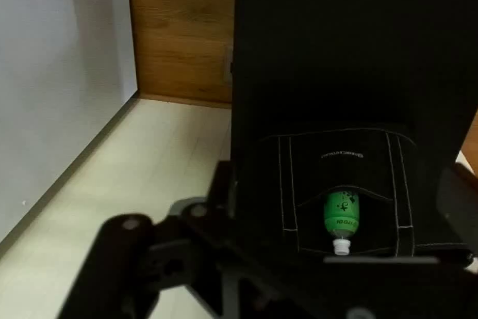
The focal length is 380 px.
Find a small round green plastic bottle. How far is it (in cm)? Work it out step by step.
Pixel: (342, 202)
Opposite edges: (325, 223), (358, 223)
Apparent size = 358 - 325 = 33 px
Real size ≈ 5.9 cm
Distance from the camera = focal length * real size / apparent size = 380 * 5.9 / 33 = 67.9 cm
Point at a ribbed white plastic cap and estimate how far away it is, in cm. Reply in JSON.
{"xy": [342, 244], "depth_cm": 66.7}
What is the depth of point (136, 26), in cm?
129.3
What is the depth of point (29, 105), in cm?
79.5
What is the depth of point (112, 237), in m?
0.10
